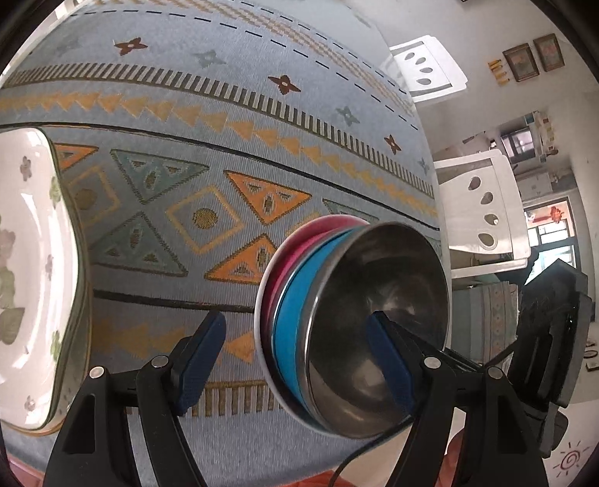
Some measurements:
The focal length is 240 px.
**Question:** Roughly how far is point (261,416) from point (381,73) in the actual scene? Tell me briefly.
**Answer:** Somewhere around 631 mm.

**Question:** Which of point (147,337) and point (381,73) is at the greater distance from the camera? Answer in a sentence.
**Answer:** Point (381,73) is farther.

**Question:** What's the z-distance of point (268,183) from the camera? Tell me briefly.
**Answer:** 203 mm from the camera.

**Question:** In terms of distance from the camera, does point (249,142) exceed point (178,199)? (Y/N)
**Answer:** Y

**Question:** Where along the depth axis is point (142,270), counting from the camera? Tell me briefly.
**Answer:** Close to 136 mm.

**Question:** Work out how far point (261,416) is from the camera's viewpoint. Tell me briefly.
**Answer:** 156 mm.

